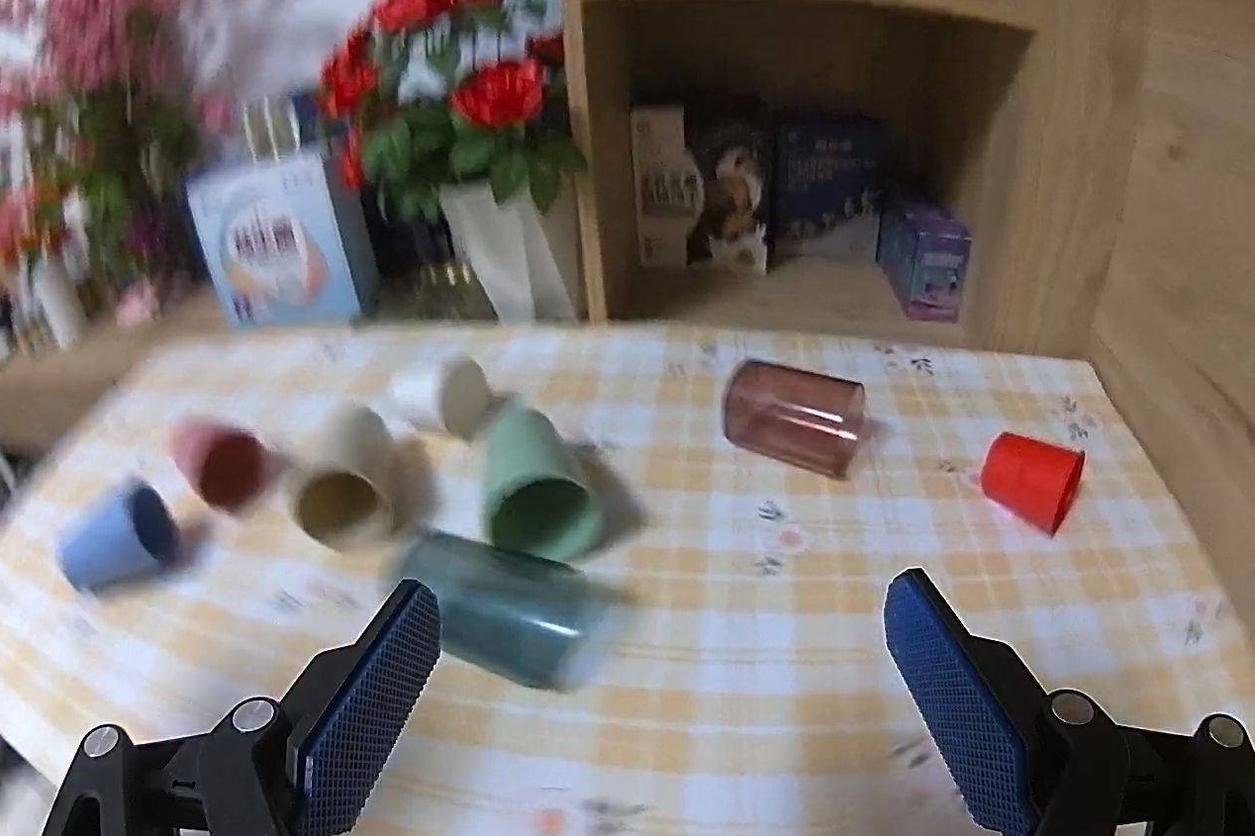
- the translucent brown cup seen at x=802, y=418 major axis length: 102 mm
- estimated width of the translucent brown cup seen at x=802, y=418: 67 mm
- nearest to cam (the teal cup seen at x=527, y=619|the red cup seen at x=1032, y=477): the teal cup
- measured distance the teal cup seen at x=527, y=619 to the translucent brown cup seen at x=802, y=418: 236 mm
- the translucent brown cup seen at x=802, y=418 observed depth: 419 mm
